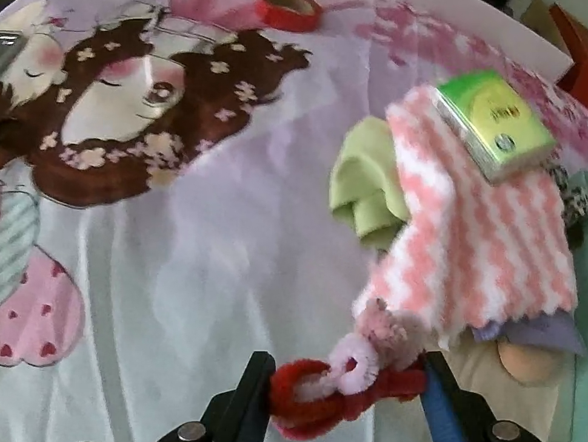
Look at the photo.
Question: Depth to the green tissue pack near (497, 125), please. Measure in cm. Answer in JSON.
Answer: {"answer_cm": 17.6}

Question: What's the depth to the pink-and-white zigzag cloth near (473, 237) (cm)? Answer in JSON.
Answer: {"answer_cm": 16.9}

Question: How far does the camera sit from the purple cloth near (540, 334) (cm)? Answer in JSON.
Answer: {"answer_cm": 16.8}

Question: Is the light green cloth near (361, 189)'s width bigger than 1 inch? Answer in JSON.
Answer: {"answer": true}

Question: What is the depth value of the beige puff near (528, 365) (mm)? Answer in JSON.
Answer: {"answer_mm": 182}

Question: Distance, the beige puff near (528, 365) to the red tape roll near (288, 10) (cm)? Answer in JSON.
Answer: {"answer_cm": 30.6}

